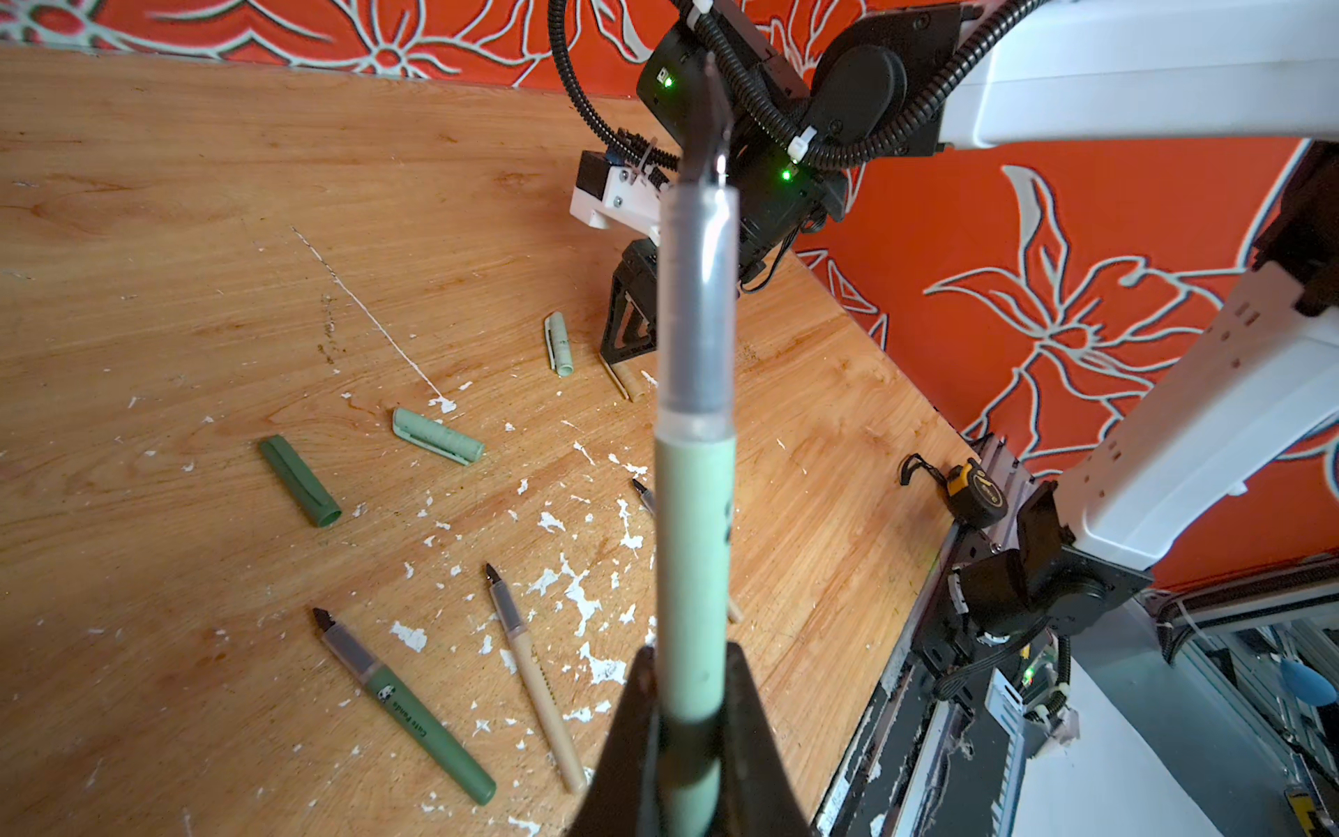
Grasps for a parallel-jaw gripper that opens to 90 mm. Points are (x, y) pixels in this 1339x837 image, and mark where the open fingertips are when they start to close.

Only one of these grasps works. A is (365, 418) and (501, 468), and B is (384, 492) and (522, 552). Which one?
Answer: A

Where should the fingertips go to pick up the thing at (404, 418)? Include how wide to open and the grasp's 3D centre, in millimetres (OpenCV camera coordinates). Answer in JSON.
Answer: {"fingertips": [[384, 412], [490, 464]], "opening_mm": 73, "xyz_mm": [-161, 23, 312]}

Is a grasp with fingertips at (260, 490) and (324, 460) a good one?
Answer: Yes

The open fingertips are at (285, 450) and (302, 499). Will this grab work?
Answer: No

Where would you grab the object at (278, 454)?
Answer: [[262, 499], [335, 461]]

